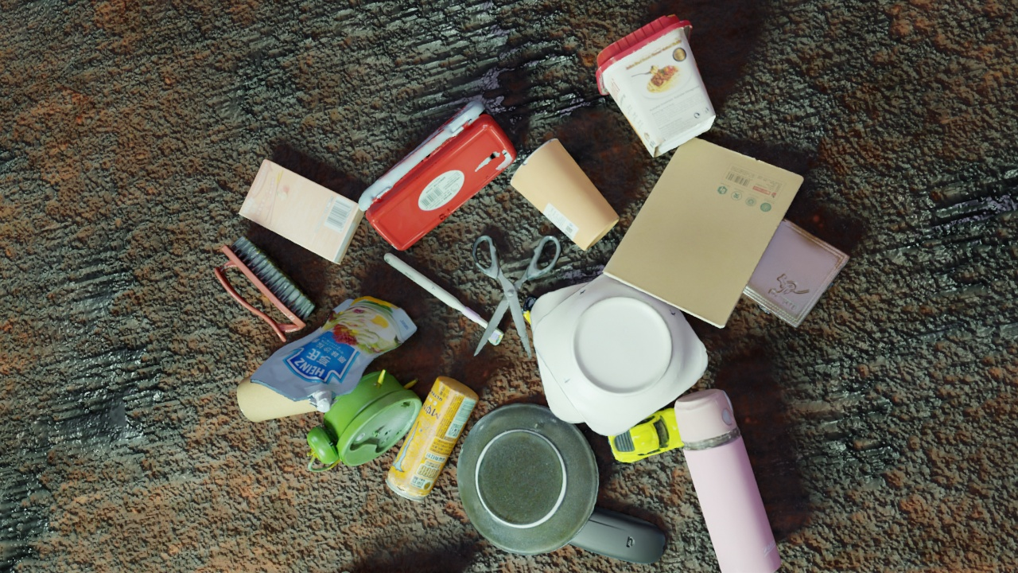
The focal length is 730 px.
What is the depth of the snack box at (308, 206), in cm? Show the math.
Edges: (251, 185), (353, 236)
True size: about 15.3 cm
Apparent size = sqrt((353 - 251)^2 + (236 - 185)^2) = 114 px
Distance = focal length * true size / apparent size = 730 * 15.3 / 114 = 98.0 cm
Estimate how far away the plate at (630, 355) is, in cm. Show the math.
Edges: (535, 356), (707, 356)
True size: about 19.4 cm
Apparent size = 707 - 535 = 172 px
Distance = focal length * true size / apparent size = 730 * 19.4 / 172 = 82.3 cm
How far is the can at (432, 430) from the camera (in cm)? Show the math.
Edges: (460, 382), (402, 496)
True size: about 15.7 cm
Apparent size = sqrt((460 - 402)^2 + (496 - 382)^2) = 128 px
Distance = focal length * true size / apparent size = 730 * 15.7 / 128 = 89.5 cm
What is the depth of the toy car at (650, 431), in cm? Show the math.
Edges: (609, 446), (677, 425)
True size: about 8.2 cm
Apparent size = sqrt((677 - 609)^2 + (446 - 425)^2) = 71 px
Distance = focal length * true size / apparent size = 730 * 8.2 / 71 = 84.3 cm
